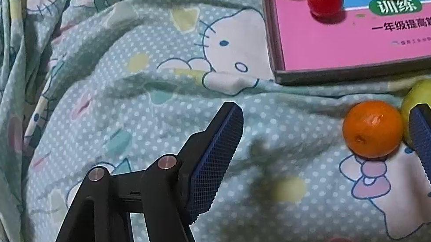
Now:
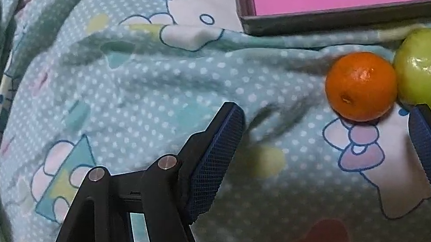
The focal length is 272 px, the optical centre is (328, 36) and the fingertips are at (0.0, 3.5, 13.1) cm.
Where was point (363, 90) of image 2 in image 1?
[374, 133]
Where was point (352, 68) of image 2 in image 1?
[365, 115]
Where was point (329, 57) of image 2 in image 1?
[346, 104]
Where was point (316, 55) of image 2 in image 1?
[335, 103]
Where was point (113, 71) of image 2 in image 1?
[156, 106]
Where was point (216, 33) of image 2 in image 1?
[252, 82]
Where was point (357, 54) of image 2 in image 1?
[369, 102]
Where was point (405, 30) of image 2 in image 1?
[412, 81]
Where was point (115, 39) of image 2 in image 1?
[159, 80]
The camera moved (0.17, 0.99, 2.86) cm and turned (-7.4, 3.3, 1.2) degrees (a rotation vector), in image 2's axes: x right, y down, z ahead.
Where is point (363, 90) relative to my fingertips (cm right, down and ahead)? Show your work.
Match in image 1: (374, 133)
Lens distortion: small
Corrected for the turn = (374, 133) rotated by (7.4, -3.3, -1.2) degrees = (358, 94)
Disparity in x = 358 − 363 = -5 px, too small to triangulate
Estimated depth ≈ 13.0 cm
Right of the camera = (x − centre x) × depth / focal length = (363 − 328) × 13.0 / 272 = 1.7 cm
Down from the camera = (y − centre y) × depth / focal length = (90 − 36) × 13.0 / 272 = 2.6 cm
Offset = (right, down, depth) − fingertips = (1.7, 2.6, 13.0) − (0.0, 3.5, 13.1) = (1.7, -0.9, -0.1) cm
Between the fingers? yes
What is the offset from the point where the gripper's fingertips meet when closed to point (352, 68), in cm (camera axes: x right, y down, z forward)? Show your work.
Match in image 1: (365, 115)
Lens distortion: small
Corrected for the turn = (365, 115) rotated by (7.4, -3.3, -1.2) degrees = (350, 77)
Disparity in y = 77 − 68 = 9 px, too small to triangulate
Estimated depth ≈ 13.4 cm
Right of the camera = (x − centre x) × depth / focal length = (352 − 328) × 13.4 / 272 = 1.2 cm
Down from the camera = (y − centre y) × depth / focal length = (68 − 36) × 13.4 / 272 = 1.6 cm
Offset = (right, down, depth) − fingertips = (1.2, 1.6, 13.4) − (0.0, 3.5, 13.1) = (1.2, -1.9, 0.3) cm
Between the fingers? maybe
